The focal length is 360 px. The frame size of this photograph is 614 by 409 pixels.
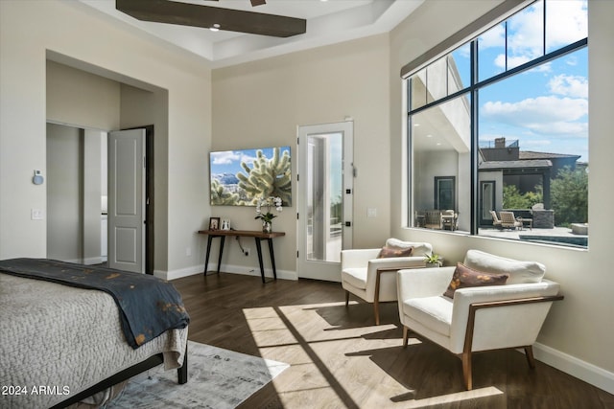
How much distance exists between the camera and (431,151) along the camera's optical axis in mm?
4312

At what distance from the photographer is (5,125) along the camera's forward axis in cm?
365

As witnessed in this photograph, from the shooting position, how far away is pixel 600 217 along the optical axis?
93.7 inches

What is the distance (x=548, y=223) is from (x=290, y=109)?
3.86 metres

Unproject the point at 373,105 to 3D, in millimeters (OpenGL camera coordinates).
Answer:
(921, 1365, -5023)

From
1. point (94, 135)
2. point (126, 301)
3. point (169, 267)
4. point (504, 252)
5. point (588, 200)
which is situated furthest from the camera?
point (94, 135)

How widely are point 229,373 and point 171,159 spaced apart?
3954 millimetres

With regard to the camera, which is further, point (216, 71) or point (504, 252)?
point (216, 71)

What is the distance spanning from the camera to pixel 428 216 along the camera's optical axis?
434cm

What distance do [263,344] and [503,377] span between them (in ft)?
5.91

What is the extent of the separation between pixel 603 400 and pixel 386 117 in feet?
12.1

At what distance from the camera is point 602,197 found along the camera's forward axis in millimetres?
2373

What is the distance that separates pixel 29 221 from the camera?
12.6 feet

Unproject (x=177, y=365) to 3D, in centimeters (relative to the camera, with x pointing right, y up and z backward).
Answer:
(-80, -101, -227)

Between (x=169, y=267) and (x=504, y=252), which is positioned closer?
(x=504, y=252)

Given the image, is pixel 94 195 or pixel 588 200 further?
pixel 94 195

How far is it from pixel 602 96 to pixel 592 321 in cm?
149

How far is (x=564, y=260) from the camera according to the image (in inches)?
103

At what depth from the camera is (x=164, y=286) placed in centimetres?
233

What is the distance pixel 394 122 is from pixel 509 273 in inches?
105

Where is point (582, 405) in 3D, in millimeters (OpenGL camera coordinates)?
(1633, -1193, -2152)

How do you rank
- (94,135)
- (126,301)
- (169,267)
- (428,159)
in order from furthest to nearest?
(94,135)
(169,267)
(428,159)
(126,301)

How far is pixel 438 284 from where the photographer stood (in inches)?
124
